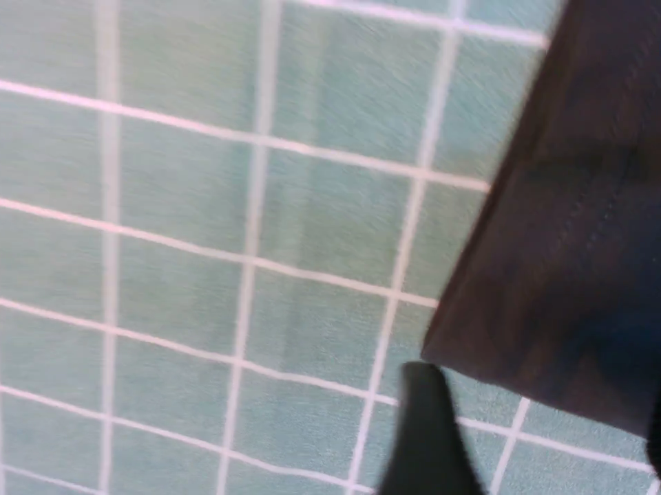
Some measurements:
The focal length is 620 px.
Please compute the straight-line distance between the surface at (88,387) and the surface at (170,168). Use inches. 3.8
Please compute the straight-line distance between the surface at (484,198) and the surface at (595,205). Use inches. 1.2
Please compute the straight-line distance between the surface at (498,86) and the surface at (461,342). Use inches. 3.1
Tell me how far into the scene the surface at (484,198) sits, measured from the camera. Use inches. 7.2
camera to the surface at (475,121) distance pls
Use inches. 6.9
Would the surface at (498,86) be farther from the viewpoint than the surface at (461,342)? Write 1 for yes and 0 for no. 0
